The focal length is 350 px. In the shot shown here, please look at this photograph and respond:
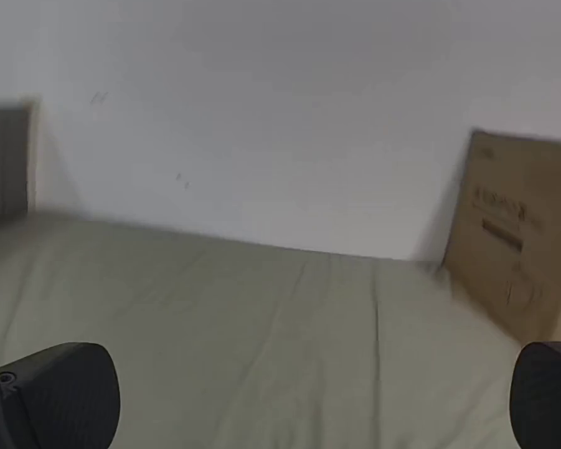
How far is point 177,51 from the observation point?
3.258 ft

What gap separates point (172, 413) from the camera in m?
0.460

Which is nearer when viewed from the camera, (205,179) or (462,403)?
(462,403)

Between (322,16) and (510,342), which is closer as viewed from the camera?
(510,342)

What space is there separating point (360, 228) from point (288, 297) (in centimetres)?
44.2

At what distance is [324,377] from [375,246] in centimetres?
68.4

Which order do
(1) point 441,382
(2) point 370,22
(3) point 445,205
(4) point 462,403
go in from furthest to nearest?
(3) point 445,205 → (2) point 370,22 → (1) point 441,382 → (4) point 462,403

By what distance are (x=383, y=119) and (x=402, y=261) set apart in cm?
46.4

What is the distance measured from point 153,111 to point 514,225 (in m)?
1.119

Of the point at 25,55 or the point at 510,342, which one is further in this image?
the point at 25,55

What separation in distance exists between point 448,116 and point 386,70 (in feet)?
0.859

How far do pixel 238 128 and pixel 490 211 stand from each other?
2.651ft

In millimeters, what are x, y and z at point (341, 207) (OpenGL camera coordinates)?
(198, 53, -1140)

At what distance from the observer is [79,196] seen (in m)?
1.136

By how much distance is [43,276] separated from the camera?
0.747 metres

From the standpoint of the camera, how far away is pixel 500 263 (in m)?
0.849

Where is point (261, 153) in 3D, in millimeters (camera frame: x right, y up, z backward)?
(-60, 220, -1090)

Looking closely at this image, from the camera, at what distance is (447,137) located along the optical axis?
41.88 inches

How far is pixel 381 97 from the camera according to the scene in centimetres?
102.9

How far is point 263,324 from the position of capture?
710 millimetres

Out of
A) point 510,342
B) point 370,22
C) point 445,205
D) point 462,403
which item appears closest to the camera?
point 462,403

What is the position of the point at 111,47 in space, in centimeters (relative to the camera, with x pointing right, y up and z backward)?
(-57.2, 56.2, -98.4)

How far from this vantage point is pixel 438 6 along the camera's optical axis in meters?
0.918
